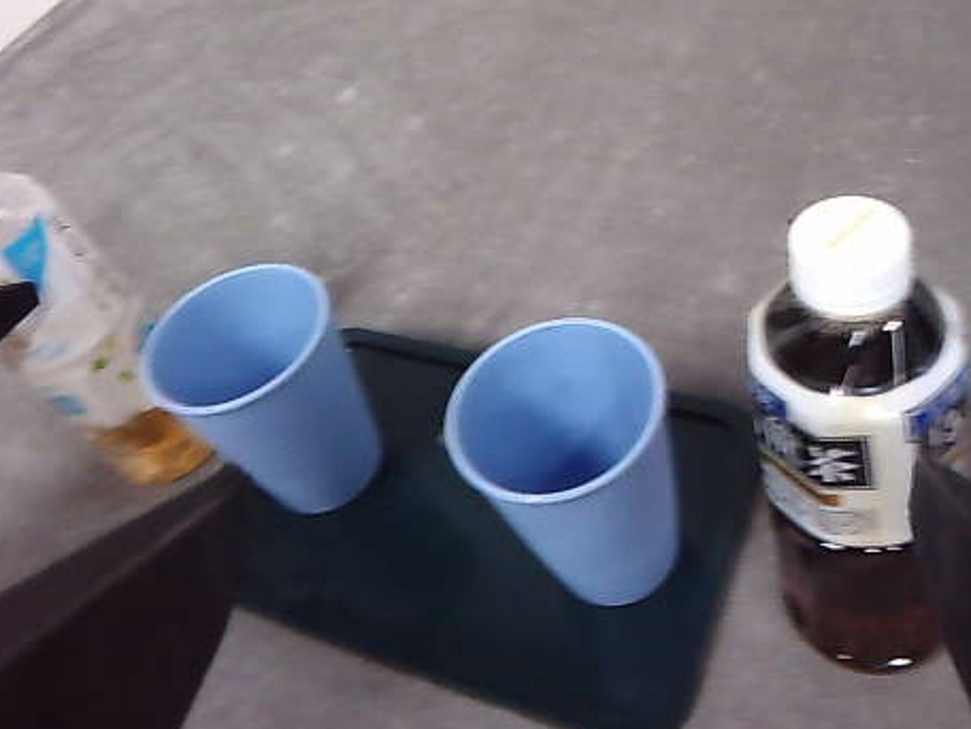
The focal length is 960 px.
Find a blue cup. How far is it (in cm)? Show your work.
Position in the image: (245, 361)
Endpoints: (214, 279), (298, 510)
Span in the image = sqrt((298 - 214)^2 + (510 - 279)^2) = 246 px
Actual span ≈ 11.6 cm
Depth = focal length * actual span / span in the image = 960 * 11.6 / 246 = 45.3 cm
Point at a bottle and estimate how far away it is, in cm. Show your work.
Position in the image: (859, 374)
Endpoints: (761, 448), (961, 420)
Span in the image = sqrt((961 - 761)^2 + (448 - 420)^2) = 202 px
Actual span ≈ 5.8 cm
Depth = focal length * actual span / span in the image = 960 * 5.8 / 202 = 27.6 cm
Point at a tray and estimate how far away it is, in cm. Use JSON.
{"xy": [409, 576], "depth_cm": 43.4}
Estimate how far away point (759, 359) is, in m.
0.277
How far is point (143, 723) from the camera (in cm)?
9.8
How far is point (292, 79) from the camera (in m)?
0.758
